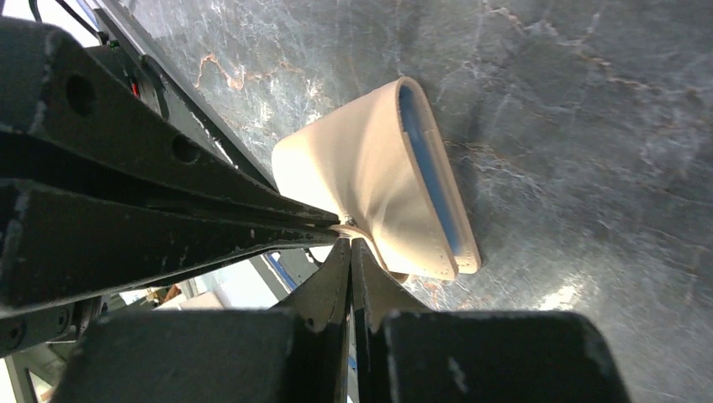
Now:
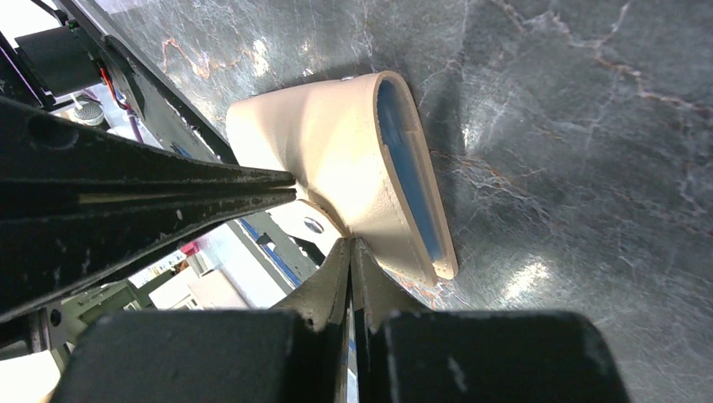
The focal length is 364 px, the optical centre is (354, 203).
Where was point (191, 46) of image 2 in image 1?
[230, 61]
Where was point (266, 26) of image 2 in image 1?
[307, 39]
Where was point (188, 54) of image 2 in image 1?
[225, 68]
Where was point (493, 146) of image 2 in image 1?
[497, 132]
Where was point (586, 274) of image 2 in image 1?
[572, 242]
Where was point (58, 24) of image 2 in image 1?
[98, 43]
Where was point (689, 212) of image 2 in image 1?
[650, 174]
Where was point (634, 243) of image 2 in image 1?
[610, 207]
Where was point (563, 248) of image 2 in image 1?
[553, 220]
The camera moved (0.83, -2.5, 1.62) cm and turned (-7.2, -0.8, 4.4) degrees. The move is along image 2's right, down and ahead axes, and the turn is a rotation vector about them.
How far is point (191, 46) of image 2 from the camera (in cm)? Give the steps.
In image 1: (230, 61)
Lens distortion: small
Corrected for the turn = (230, 61) rotated by (7.2, 0.8, -4.4) degrees = (216, 17)
Shift in y = 17 − 46 = -29 px
Pixels from centre = 17 − 203 = -186 px
Depth = (focal length × move down − pixels from centre × move ahead) ÷ shift = (364 × (-2.5) − (-186) × 1.62) ÷ (-29) = (-910 − (-301.32)) ÷ (-29) = -608.68 ÷ (-29) = 21.0 cm
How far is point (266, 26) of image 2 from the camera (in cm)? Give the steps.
In image 1: (307, 39)
Lens distortion: small
Corrected for the turn = (307, 39) rotated by (7.2, 0.8, -4.4) degrees = (294, -15)
Shift in y = -15 − 26 = -41 px
Pixels from centre = -15 − 203 = -218 px
Depth = (focal length × move down − pixels from centre × move ahead) ÷ shift = (364 × (-2.5) − (-218) × 1.62) ÷ (-41) = (-910 − (-353.16)) ÷ (-41) = -556.84 ÷ (-41) = 13.6 cm
